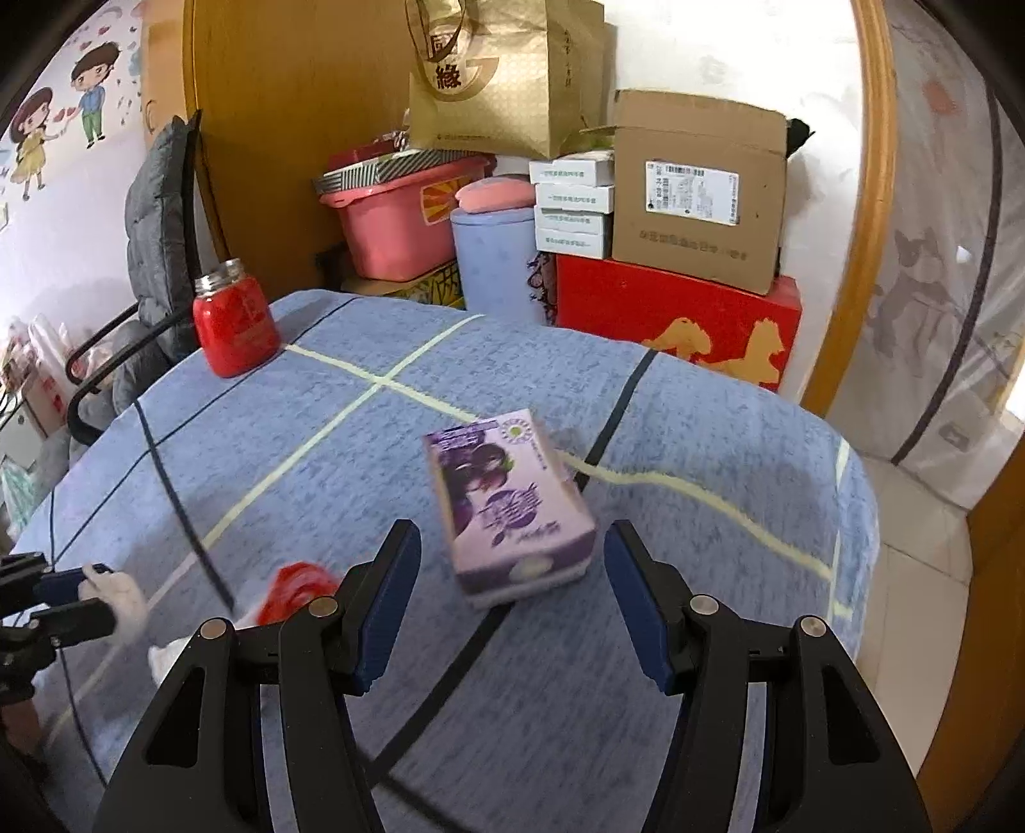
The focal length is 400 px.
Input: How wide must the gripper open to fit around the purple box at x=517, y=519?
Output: 5 cm
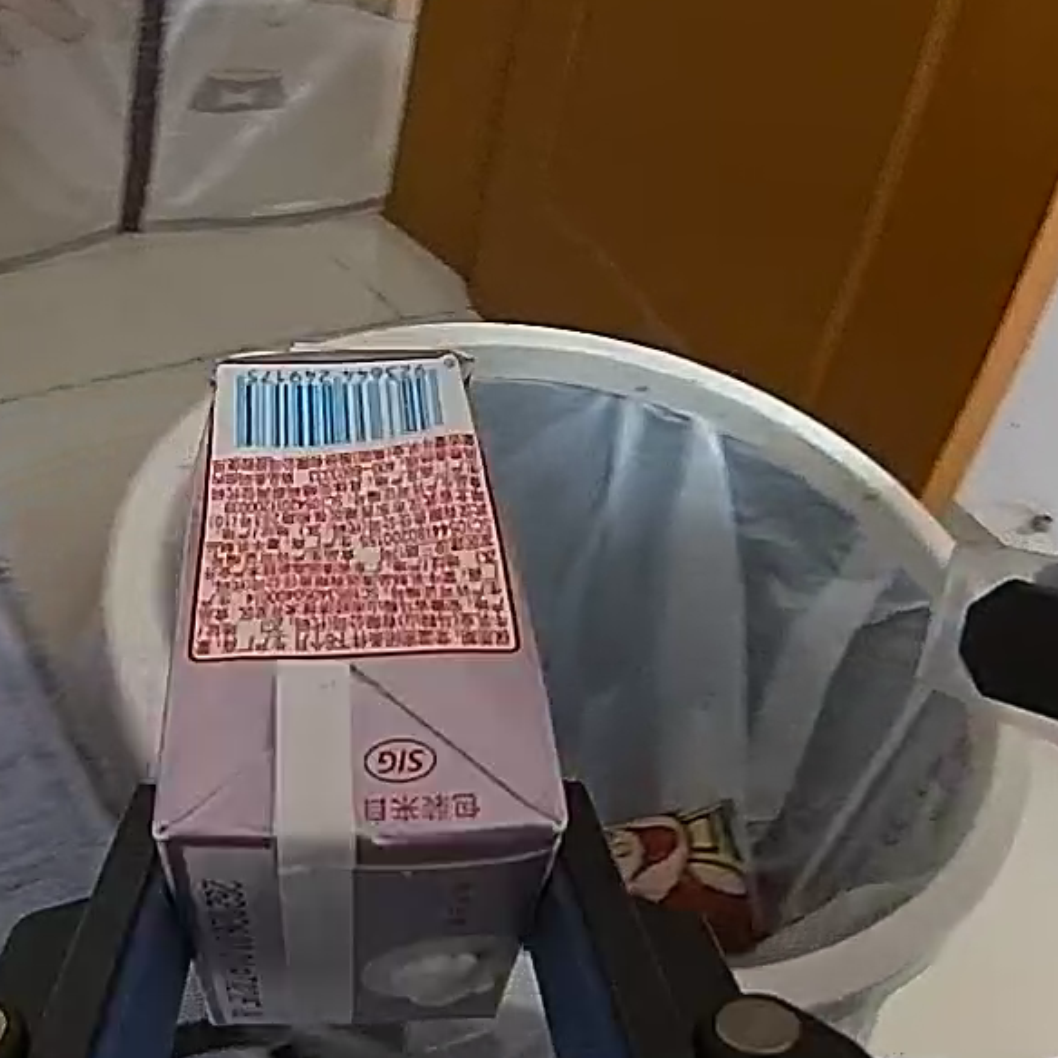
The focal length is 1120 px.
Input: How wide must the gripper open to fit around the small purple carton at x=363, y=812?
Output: 4 cm
